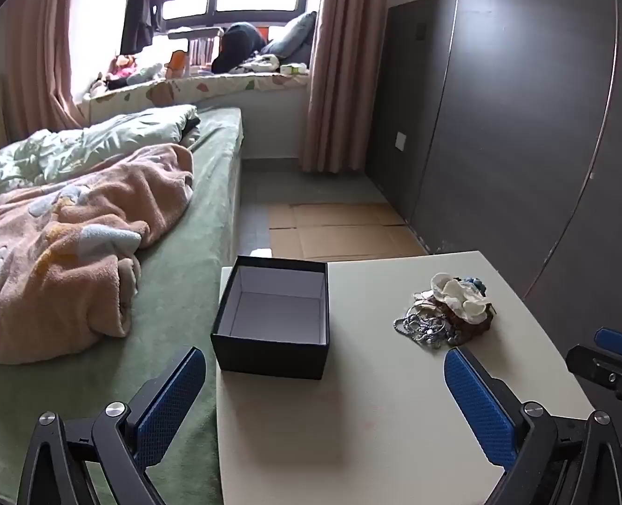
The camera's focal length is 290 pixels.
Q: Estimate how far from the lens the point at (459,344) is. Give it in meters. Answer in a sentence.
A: From where the picture was taken, the point at (459,344) is about 0.303 meters away.
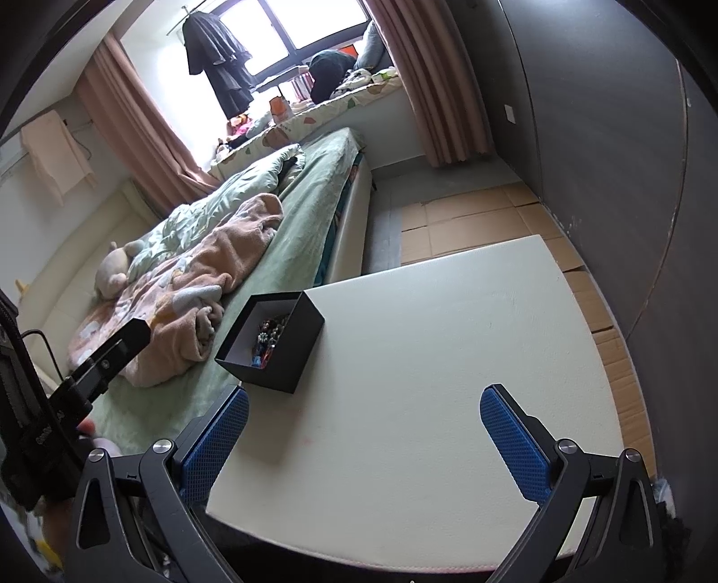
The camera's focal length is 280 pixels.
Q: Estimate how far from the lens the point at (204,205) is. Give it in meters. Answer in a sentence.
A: From where the picture was taken, the point at (204,205) is about 1.060 meters away.
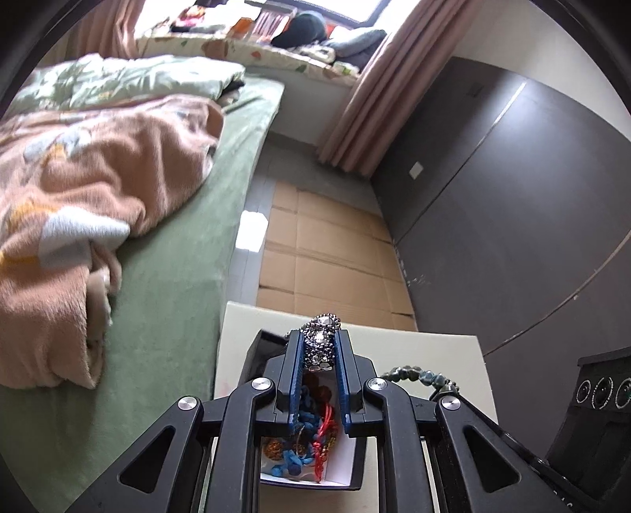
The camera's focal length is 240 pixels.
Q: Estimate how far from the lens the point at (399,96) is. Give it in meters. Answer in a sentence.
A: From where the picture was taken, the point at (399,96) is about 1.109 meters away.
